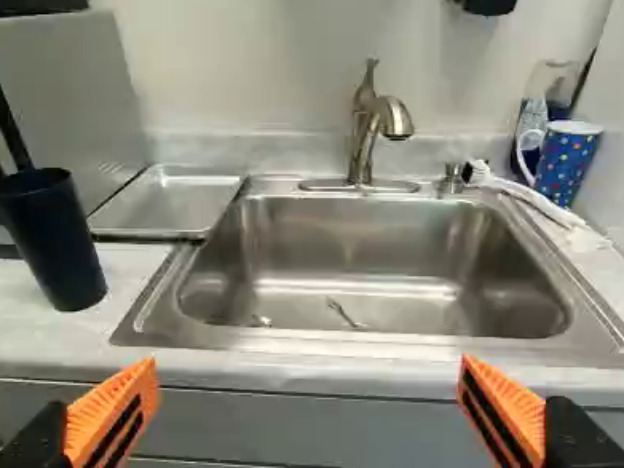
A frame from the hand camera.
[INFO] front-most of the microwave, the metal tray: The microwave
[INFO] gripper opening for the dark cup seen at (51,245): 8 centimetres
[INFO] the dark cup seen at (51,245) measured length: 17 centimetres
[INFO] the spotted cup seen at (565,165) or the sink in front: The sink
